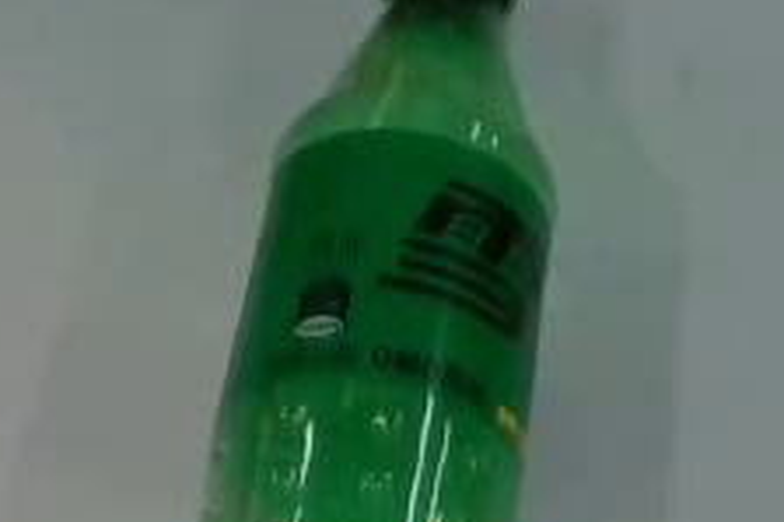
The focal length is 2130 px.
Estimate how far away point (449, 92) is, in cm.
44.8
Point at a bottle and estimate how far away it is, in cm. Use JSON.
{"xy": [383, 366], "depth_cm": 39.2}
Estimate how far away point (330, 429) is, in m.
0.385
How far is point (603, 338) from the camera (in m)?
0.466
